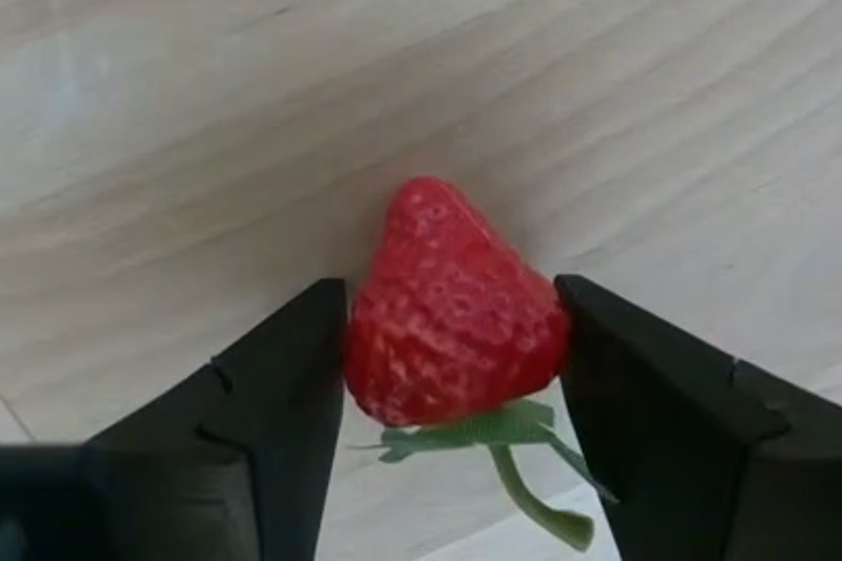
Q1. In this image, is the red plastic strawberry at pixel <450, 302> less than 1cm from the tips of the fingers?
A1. no

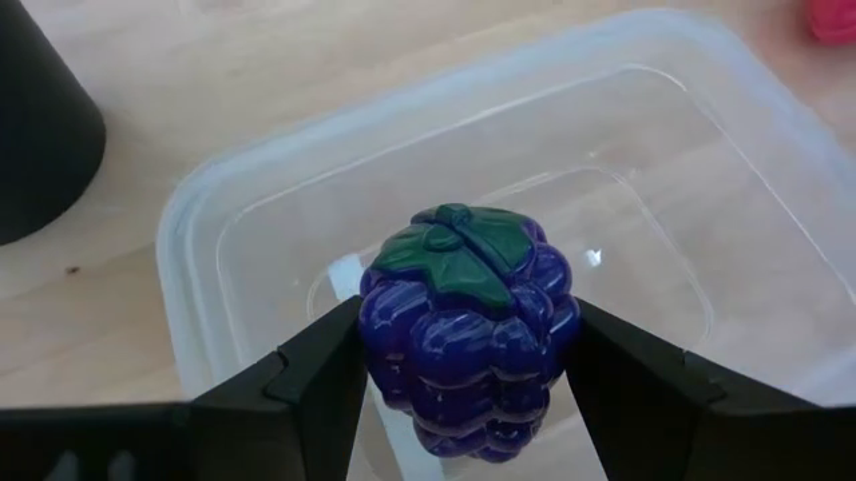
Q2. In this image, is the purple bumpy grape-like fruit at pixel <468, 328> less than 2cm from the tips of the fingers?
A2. no

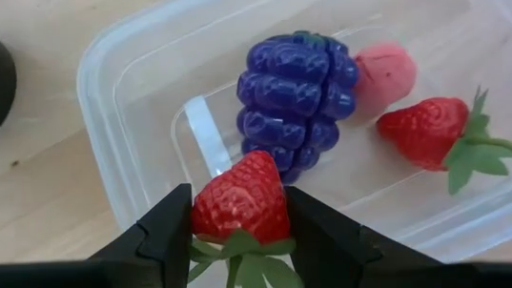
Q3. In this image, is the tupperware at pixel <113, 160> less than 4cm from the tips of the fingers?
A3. no

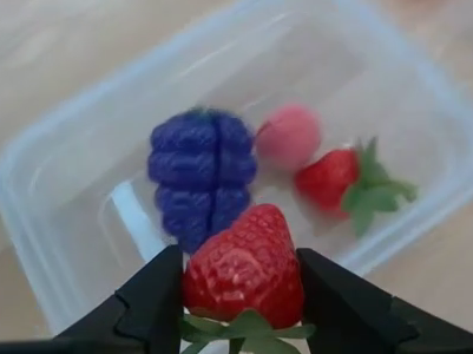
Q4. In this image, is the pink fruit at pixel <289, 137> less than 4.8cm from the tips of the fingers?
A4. no

